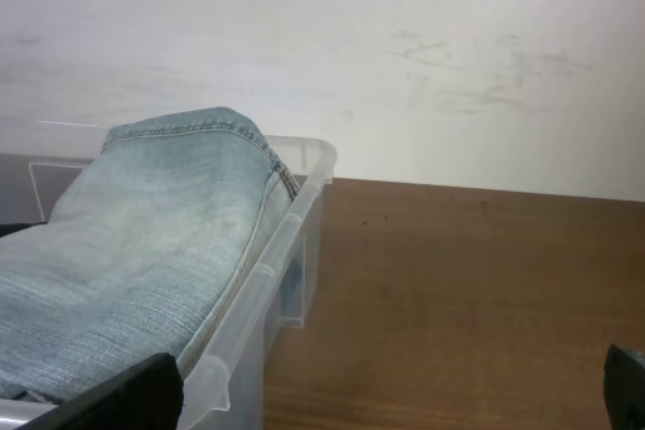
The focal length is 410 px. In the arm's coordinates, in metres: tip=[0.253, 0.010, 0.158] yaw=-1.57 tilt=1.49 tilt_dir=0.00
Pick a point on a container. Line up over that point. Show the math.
Container: pixel (33, 153)
Going straight down, the gripper lands: below the picture
Gap right in the picture ≈ -0.316 m
Gap up in the picture ≈ 0.288 m
Picture right, in the arm's axes = (cos(yaw), sin(yaw)) = (cos(-1.57), sin(-1.57)) = (0.001, -1.000)
Picture up, in the arm's axes = (-sin(yaw), cos(yaw)) = (1.000, 0.001)
Move = gap right · picture right + gap up · picture up = -0.316 · (0.001, -1.000) + 0.288 · (1.000, 0.001) = (0.288, 0.316) m
Target = tip + move = (0.253, 0.010) + (0.288, 0.316) = (0.541, 0.326) m
Length of the move = √(0.288² + 0.316²) = 0.428 m
Lined up before the move (within 0.02 m)? 0.428 ≥ 0.02, so no
